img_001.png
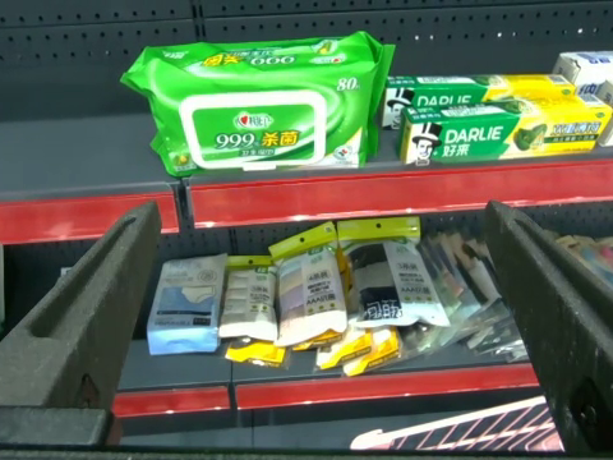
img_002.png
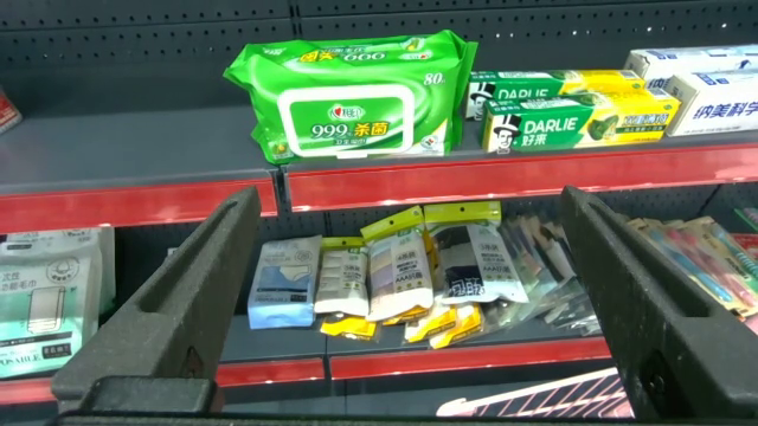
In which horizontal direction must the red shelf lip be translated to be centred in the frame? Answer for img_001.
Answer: right
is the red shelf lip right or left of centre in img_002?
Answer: right
